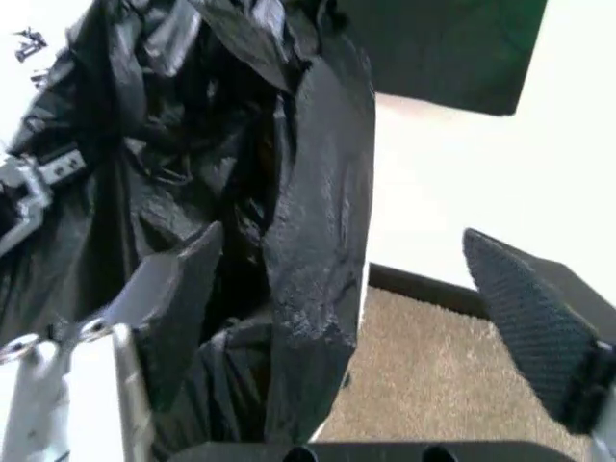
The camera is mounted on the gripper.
Distance from the point at (x=465, y=139) to the point at (x=479, y=151), in centimeters? 2.4 cm
Who's farther from the camera here, the point at (x=479, y=151) or the point at (x=432, y=425)? The point at (x=432, y=425)
Which has more distance from the camera: the point at (x=454, y=394) or the point at (x=465, y=139)? The point at (x=454, y=394)
The point at (x=461, y=325) is how far from the point at (x=432, y=425), in centimeters? 15.7 cm
I need to know if the point at (x=416, y=222) is closer than 20 cm to the camera. No
